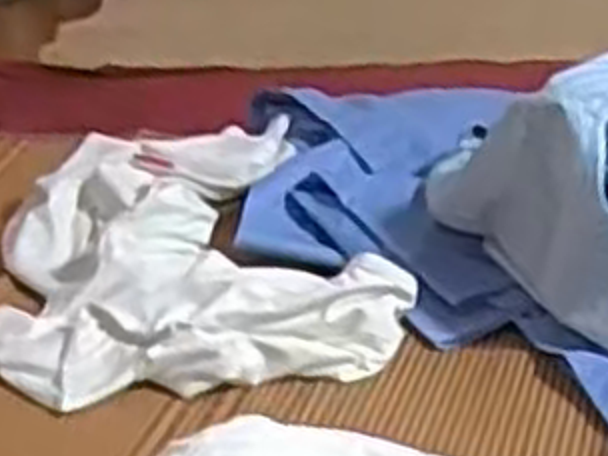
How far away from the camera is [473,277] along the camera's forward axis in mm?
1003

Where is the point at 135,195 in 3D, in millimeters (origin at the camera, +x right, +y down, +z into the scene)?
(-137, -27, 1166)

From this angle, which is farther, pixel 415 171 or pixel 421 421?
pixel 415 171

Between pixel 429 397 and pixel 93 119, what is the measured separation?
74.0 cm

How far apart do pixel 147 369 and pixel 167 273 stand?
4.52 inches

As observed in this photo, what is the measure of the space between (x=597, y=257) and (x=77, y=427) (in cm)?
35.3

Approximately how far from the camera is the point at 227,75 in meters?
1.627

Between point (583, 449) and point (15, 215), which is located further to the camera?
point (15, 215)

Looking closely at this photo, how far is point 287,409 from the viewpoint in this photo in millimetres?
928

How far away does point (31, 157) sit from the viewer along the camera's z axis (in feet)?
4.254

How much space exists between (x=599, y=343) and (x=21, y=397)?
15.21 inches

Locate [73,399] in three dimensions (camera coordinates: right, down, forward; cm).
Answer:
(-15.2, 11.3, 94.9)

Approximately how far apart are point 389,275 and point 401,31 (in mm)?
896

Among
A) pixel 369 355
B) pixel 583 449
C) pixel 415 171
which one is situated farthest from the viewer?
pixel 415 171

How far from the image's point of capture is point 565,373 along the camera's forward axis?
0.909 metres

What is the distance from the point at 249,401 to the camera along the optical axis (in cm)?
93.0

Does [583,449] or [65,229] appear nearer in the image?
[583,449]

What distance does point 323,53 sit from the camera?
178.2 cm

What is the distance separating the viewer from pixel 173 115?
1.577 m

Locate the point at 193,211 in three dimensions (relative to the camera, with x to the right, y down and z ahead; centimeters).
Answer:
(-8.6, -1.3, 111.5)

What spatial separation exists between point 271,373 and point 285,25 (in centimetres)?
100.3

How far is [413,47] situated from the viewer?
1774mm

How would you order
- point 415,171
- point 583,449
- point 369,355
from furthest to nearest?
1. point 415,171
2. point 369,355
3. point 583,449
